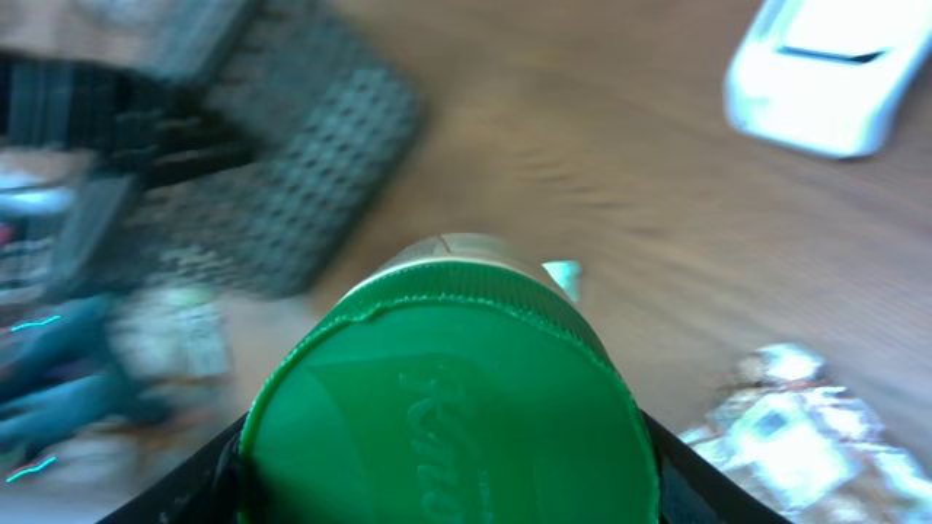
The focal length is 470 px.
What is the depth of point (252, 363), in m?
0.729
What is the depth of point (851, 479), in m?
0.243
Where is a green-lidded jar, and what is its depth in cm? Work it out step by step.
Location: (444, 414)
Endpoints: (270, 379), (619, 379)
Span in the image = 619 − 270 = 349 px
Actual span ≈ 5.6 cm
Distance from the camera = focal length × actual span ÷ span in the image = 470 × 5.6 ÷ 349 = 7.5 cm
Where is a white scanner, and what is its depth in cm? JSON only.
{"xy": [830, 57], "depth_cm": 28.7}
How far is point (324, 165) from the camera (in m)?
0.557
